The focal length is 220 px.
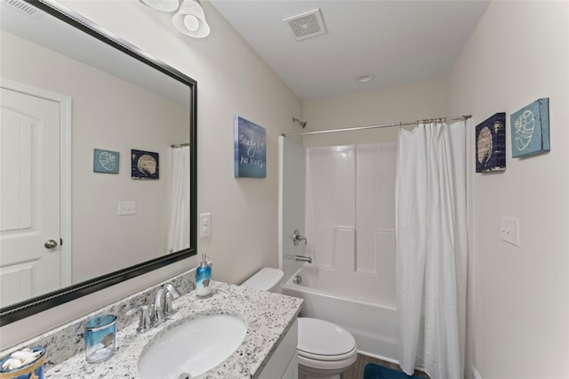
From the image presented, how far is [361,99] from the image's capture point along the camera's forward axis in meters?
2.59

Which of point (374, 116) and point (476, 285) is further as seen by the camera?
point (374, 116)

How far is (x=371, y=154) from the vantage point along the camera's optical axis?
247 cm

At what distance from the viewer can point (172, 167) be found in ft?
3.59

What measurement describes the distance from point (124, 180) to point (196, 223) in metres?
0.43

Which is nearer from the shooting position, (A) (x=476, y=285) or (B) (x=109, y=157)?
(B) (x=109, y=157)

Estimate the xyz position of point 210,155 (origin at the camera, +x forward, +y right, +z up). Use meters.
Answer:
(1.33, -0.44, 0.20)

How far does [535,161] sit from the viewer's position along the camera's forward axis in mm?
931

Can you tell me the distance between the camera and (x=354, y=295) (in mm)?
2508

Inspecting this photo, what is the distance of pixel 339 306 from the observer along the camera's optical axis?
76.9 inches

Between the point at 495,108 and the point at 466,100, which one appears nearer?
the point at 495,108

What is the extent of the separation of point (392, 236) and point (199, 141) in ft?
6.95

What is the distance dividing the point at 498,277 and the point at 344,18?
5.86ft

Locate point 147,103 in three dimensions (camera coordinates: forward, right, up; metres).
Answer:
(0.99, -0.61, 0.38)

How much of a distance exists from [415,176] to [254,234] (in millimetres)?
1320

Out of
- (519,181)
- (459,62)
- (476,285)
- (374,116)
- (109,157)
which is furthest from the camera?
(374,116)

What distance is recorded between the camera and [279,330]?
83 centimetres

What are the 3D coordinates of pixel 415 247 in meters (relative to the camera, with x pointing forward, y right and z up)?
(1.69, 0.99, -0.44)

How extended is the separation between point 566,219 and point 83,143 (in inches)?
65.8

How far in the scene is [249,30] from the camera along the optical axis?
157cm

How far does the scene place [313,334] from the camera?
1.60 m

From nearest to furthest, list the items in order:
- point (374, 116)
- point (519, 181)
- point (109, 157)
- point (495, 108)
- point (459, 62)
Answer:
point (109, 157)
point (519, 181)
point (495, 108)
point (459, 62)
point (374, 116)

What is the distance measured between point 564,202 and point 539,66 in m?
0.56
